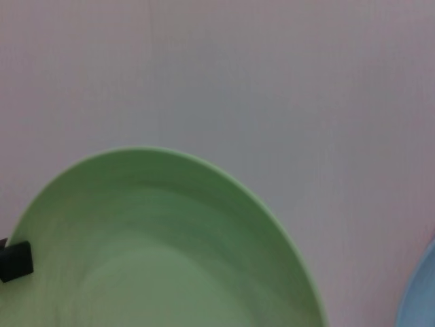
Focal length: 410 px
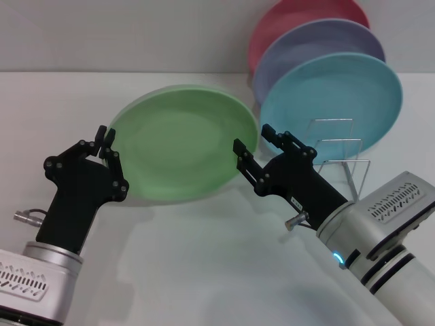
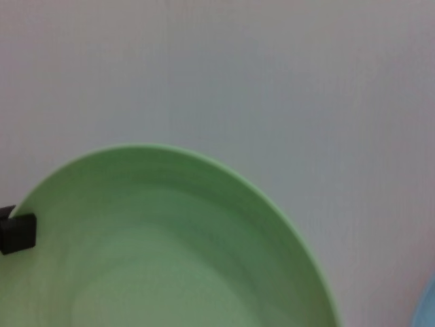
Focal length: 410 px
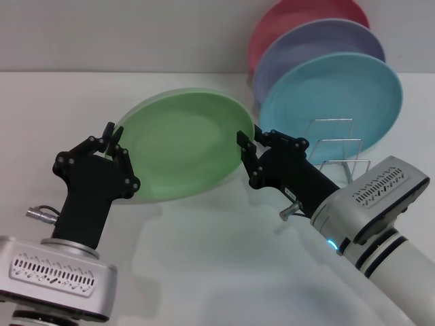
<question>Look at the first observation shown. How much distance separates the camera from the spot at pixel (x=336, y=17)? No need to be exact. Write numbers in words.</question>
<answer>Thirty centimetres.</answer>
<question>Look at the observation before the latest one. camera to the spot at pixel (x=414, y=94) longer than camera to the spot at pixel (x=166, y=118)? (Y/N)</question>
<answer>N.</answer>
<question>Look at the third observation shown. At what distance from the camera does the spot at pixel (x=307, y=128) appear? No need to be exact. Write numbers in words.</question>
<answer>Twenty-eight centimetres.</answer>
